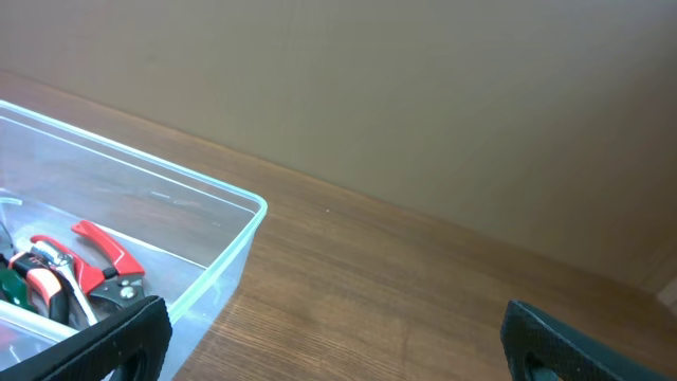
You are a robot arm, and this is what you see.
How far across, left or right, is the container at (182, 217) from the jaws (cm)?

15.6 cm to the left.

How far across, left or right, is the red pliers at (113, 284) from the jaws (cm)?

19.0 cm to the left.

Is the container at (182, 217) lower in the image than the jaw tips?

No.

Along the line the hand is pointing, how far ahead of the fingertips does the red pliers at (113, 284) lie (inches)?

6.2 in.

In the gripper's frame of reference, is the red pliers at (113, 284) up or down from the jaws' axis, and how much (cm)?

12.3 cm down.

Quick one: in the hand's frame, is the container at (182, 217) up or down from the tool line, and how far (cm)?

9.8 cm down.

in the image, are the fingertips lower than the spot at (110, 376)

No.

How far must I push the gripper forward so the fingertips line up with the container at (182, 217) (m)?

0.229 m.

